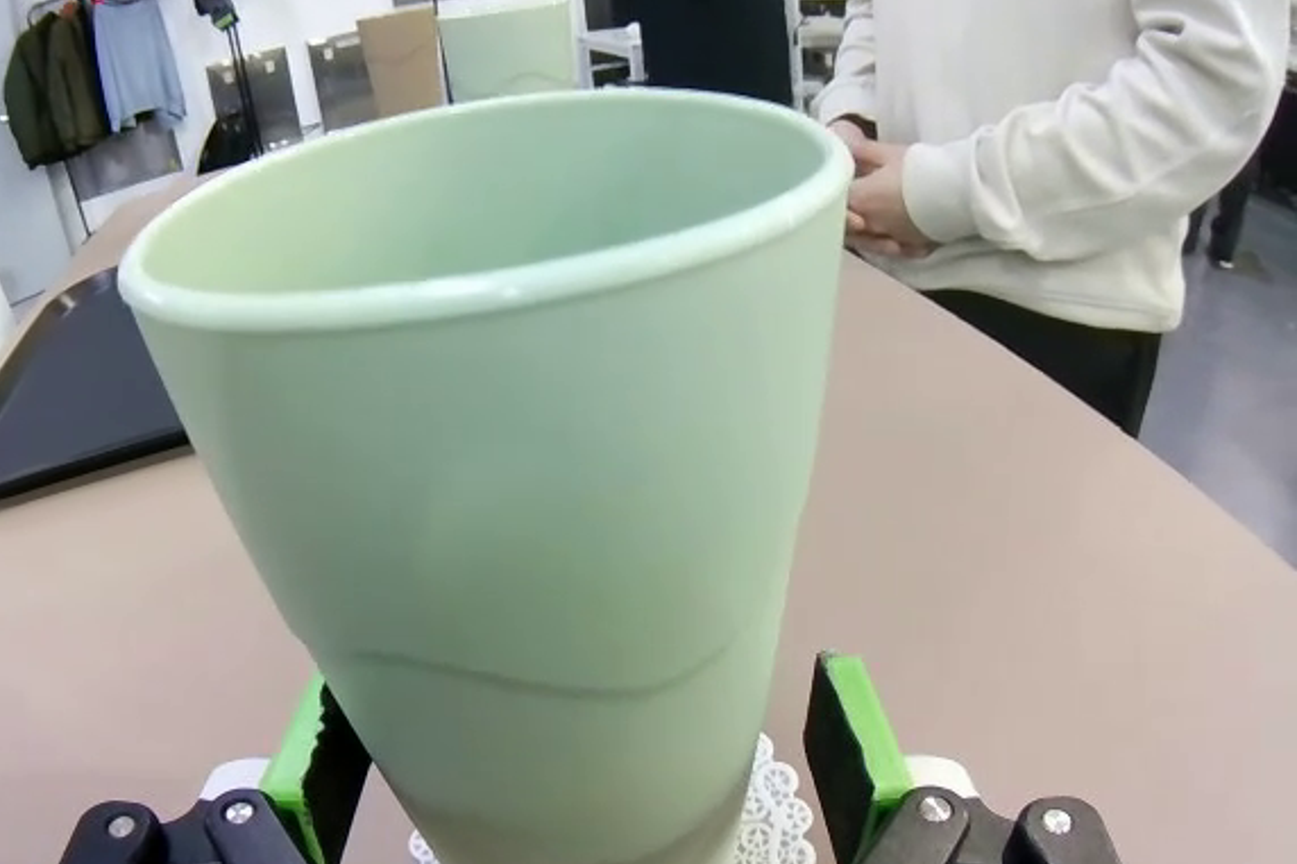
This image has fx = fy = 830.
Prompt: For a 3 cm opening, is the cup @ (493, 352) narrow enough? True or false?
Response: false

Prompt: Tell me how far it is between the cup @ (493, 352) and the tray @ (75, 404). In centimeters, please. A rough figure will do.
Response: about 46 cm

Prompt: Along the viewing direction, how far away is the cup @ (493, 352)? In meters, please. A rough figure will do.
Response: about 0.06 m

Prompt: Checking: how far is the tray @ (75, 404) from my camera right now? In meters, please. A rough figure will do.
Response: about 0.42 m

